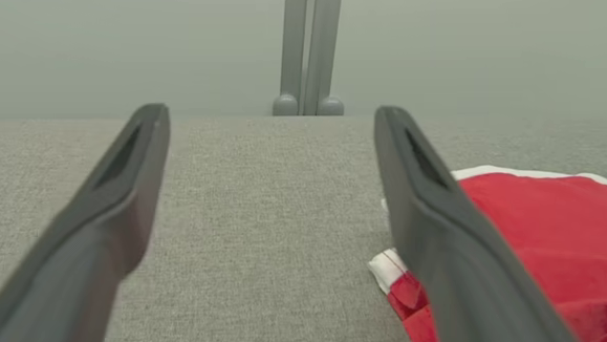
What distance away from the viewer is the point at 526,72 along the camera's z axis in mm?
834

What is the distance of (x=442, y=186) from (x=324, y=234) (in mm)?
235

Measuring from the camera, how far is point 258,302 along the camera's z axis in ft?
0.92

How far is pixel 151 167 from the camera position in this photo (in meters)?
0.09

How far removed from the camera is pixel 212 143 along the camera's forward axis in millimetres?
416

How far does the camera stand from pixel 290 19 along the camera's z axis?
28.58 inches

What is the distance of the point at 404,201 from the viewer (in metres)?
0.09

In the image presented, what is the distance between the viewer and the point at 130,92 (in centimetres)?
74.2

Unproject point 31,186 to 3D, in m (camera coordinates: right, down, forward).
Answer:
(-0.187, 0.011, 0.344)

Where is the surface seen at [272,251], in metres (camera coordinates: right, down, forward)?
(-0.019, 0.046, 0.310)

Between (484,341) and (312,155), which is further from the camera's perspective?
(312,155)

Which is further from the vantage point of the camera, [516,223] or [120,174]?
[516,223]

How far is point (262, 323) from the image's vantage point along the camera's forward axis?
0.885 feet

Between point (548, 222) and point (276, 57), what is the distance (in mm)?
546

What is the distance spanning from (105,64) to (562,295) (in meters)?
0.65

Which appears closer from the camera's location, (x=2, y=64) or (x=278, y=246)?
(x=278, y=246)

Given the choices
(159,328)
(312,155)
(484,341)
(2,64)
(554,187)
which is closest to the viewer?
(484,341)

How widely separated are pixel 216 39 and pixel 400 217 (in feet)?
2.21

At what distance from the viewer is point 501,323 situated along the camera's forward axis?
0.07 meters

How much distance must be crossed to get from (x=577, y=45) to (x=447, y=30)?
0.723 feet

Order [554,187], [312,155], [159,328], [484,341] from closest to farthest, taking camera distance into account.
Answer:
1. [484,341]
2. [159,328]
3. [554,187]
4. [312,155]

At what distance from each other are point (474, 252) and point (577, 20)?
852 millimetres

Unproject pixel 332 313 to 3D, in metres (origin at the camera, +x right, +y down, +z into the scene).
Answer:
(0.014, 0.072, 0.279)
